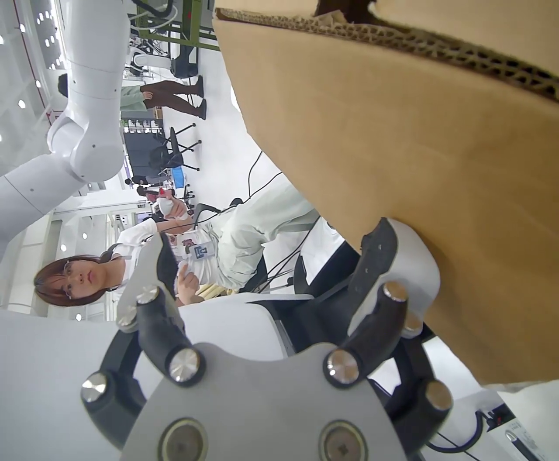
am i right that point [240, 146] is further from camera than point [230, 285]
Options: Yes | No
Yes
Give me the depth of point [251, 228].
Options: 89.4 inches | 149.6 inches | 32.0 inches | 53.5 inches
32.0 inches
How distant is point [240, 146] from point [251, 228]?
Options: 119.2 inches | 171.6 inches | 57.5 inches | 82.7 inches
57.5 inches
